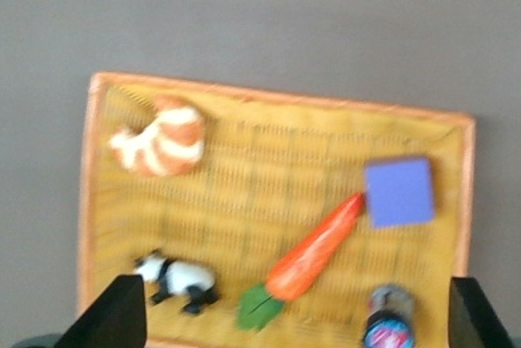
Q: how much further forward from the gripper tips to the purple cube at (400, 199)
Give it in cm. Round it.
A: 33 centimetres.
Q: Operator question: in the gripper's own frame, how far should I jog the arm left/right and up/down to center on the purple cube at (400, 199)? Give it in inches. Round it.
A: 3 inches right / 2 inches down.
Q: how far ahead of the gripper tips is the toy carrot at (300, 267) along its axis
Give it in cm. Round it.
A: 37 centimetres.
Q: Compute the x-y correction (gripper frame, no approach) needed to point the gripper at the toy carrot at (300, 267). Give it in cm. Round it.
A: 2 centimetres left / 13 centimetres down.
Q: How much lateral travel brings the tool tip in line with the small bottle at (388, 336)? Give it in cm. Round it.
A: 7 centimetres right.
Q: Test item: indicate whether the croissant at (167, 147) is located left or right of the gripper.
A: Left.
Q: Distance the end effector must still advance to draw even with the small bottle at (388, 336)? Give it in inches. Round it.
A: 12 inches.
